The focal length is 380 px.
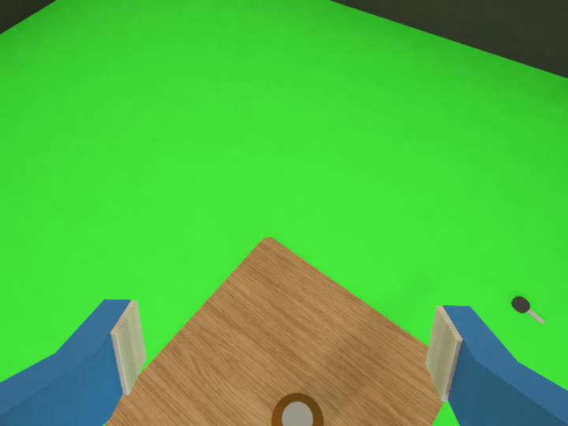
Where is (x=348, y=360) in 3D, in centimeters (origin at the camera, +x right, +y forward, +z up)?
(9.5, 56.3, -21.9)

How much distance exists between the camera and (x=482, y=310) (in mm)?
598

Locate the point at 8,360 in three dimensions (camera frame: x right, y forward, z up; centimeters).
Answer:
(-42.1, 58.1, -22.5)

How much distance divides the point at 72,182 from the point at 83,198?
0.050 meters

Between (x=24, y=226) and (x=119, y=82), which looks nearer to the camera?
(x=24, y=226)

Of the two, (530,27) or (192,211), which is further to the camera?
(530,27)

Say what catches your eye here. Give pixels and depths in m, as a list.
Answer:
- bottle [297,411]: 0.371 m
- key [525,308]: 0.594 m

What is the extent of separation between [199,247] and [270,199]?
0.159 m

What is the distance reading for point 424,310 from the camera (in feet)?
1.970

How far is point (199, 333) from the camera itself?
1.939 feet

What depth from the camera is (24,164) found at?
30.79 inches

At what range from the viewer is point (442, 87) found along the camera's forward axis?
0.862 metres

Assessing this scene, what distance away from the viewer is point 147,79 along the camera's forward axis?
908mm

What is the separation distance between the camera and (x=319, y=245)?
665mm

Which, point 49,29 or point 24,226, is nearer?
point 24,226

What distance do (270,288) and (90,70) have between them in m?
0.722

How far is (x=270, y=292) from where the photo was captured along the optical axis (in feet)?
2.040

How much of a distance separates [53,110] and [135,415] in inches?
27.04
